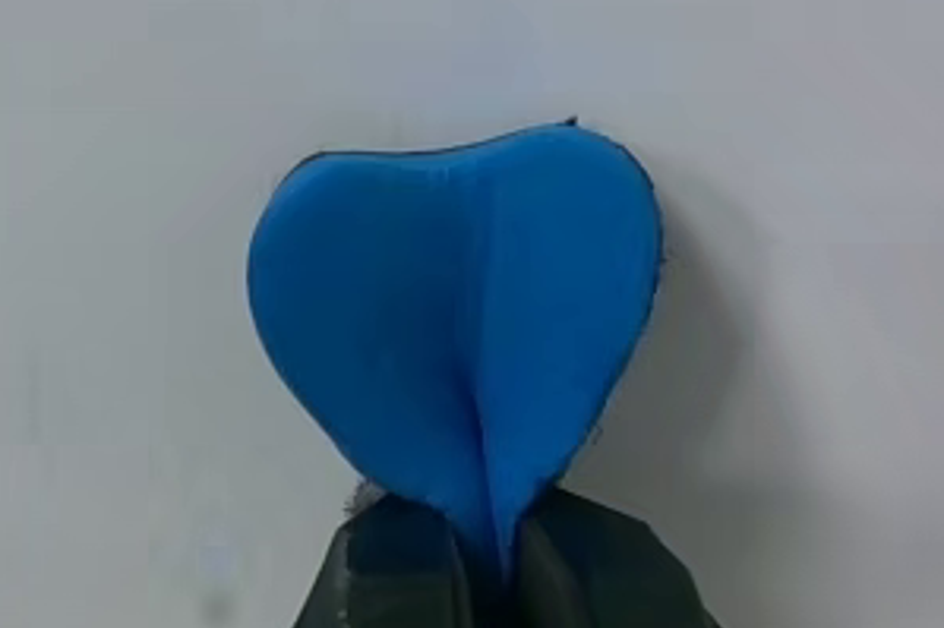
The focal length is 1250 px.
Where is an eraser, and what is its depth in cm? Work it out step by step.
Position in the image: (453, 314)
Endpoints: (279, 193), (609, 391)
Apparent size = √((609 − 279)² + (391 − 193)²) = 385 px
Physical size ≈ 2.8 cm
Distance from the camera = focal length × physical size ÷ apparent size = 1250 × 2.8 ÷ 385 = 9.1 cm
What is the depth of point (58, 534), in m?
0.126
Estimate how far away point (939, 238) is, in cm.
9.6
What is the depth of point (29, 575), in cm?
13.0
